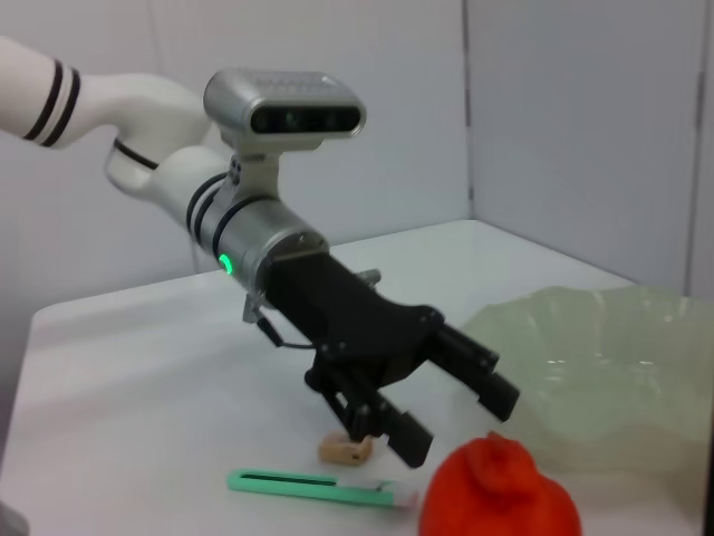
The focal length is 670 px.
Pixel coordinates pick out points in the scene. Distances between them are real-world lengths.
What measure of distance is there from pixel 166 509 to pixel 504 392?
8.96 inches

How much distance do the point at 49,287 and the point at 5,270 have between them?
5.2 centimetres

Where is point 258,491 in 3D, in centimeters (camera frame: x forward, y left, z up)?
(43.4, 6.8, -14.2)

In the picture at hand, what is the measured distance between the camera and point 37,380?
2.050ft

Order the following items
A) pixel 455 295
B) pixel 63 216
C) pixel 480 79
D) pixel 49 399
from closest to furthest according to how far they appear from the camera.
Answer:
pixel 49 399, pixel 455 295, pixel 63 216, pixel 480 79

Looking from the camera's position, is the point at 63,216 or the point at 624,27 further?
the point at 63,216

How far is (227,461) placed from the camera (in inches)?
18.59

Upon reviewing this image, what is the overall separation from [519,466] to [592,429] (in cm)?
16.7

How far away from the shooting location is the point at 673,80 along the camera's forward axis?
0.610m

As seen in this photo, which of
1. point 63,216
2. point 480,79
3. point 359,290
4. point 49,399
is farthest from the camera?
point 480,79

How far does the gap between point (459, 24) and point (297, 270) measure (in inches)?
25.39

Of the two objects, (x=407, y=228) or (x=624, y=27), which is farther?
(x=407, y=228)

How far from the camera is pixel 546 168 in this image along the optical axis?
81.6cm

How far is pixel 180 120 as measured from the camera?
1.649 ft

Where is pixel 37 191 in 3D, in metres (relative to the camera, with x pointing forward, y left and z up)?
(0.795, 0.381, 0.091)

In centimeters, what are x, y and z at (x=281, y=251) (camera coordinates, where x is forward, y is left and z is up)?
(40.0, 4.9, 1.1)

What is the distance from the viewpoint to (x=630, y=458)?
404 millimetres

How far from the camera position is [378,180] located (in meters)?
0.944

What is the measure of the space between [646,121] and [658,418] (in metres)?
0.312

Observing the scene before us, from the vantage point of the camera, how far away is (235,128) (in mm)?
365

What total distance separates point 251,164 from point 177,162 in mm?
92

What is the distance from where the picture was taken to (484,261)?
2.684 ft

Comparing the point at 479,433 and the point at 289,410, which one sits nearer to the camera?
the point at 479,433
